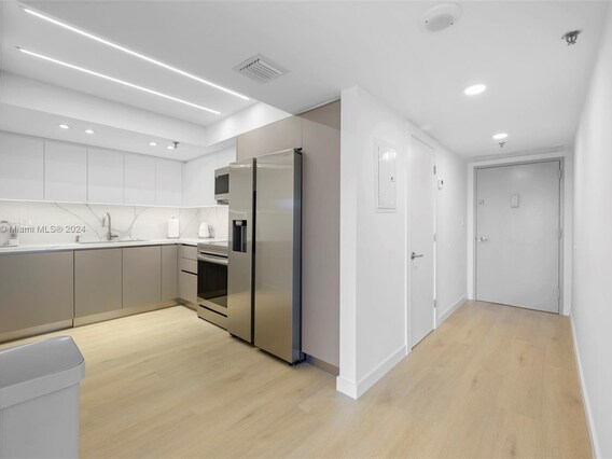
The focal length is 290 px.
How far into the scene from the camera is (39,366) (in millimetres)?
1038

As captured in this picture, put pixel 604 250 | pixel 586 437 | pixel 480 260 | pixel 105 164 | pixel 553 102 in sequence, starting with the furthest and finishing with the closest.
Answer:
pixel 480 260 > pixel 105 164 > pixel 553 102 > pixel 586 437 > pixel 604 250

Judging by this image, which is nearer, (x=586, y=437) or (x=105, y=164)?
(x=586, y=437)

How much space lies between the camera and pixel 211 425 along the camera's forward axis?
183 centimetres

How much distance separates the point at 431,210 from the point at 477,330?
153 centimetres

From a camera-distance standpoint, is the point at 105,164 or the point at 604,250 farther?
the point at 105,164

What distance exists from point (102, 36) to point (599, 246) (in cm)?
292

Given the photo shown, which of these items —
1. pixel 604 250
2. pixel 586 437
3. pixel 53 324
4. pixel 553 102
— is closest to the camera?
pixel 604 250

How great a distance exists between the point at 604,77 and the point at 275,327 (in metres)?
2.70

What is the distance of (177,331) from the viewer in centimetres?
336

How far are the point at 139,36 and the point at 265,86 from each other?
34.1 inches

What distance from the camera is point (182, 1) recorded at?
52.7 inches

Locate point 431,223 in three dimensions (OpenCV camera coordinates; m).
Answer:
(1.49, -0.07, 3.60)

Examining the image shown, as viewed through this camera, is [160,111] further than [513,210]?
No

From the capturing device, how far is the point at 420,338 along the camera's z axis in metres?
3.29

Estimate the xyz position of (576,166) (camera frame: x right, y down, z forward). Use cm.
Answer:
(285, -67, 325)

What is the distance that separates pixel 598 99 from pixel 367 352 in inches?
85.4

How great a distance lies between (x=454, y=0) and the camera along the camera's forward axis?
4.53 ft

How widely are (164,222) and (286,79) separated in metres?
3.73

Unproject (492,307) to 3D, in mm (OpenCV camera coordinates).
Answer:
(2794, 1174, 4564)

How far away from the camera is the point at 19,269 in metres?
2.94

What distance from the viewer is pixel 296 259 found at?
2634mm

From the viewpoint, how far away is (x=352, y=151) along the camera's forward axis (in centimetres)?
224
